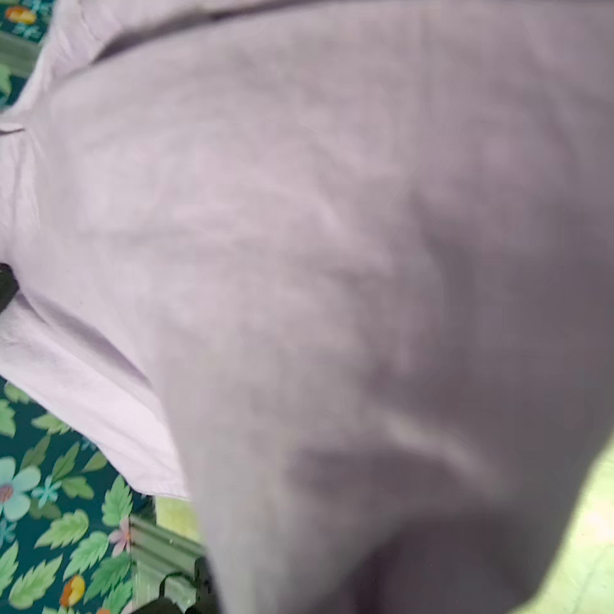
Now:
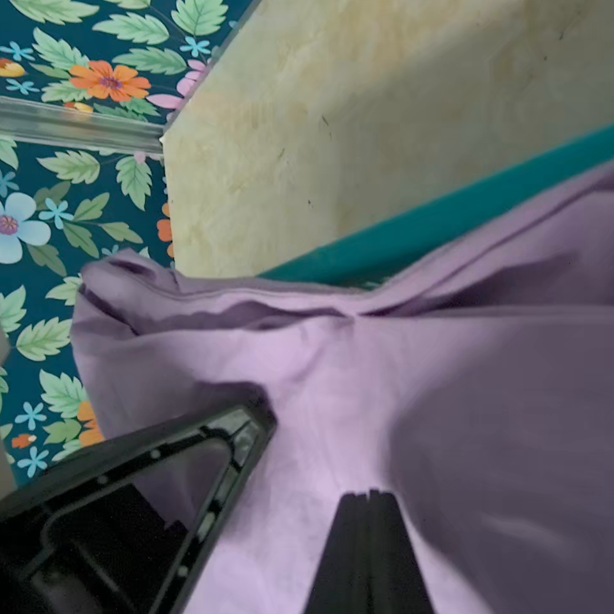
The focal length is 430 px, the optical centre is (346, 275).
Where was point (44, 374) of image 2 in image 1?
hidden
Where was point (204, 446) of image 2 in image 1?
moved
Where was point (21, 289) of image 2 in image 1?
hidden
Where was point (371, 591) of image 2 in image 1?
on the gripper
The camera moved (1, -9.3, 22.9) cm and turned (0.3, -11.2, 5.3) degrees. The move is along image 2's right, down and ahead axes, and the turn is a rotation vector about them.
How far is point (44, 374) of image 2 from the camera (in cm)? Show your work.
In image 1: hidden, so can't triangulate
Depth by eye ≈ 56.3 cm
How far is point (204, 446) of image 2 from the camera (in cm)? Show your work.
In image 1: it moved, so can't triangulate
Depth by eye ≈ 13.6 cm
